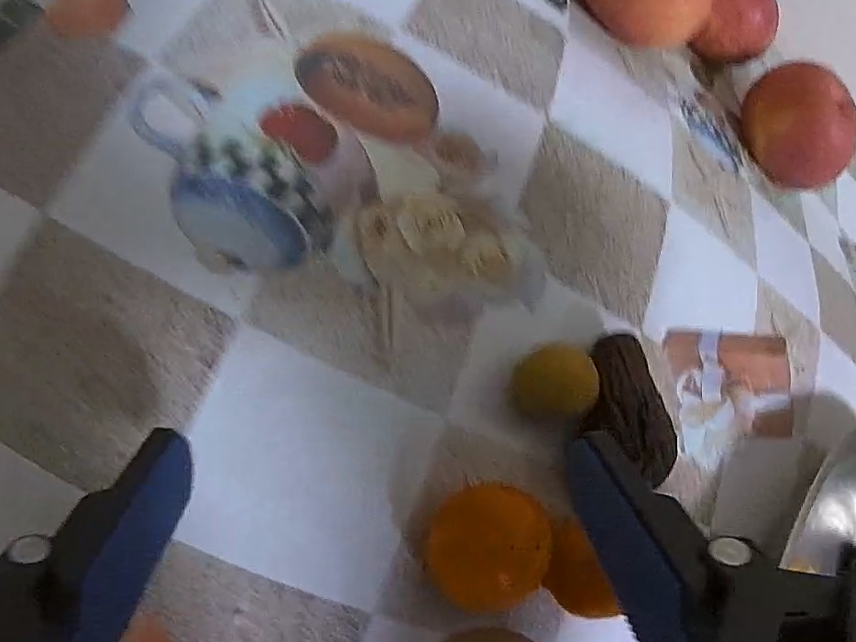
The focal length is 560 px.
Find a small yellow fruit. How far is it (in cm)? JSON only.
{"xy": [557, 381], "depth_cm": 15.5}
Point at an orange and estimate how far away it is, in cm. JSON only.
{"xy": [486, 555], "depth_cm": 12.4}
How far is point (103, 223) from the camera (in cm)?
14.4
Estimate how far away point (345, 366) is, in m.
0.156
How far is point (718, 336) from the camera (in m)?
0.207
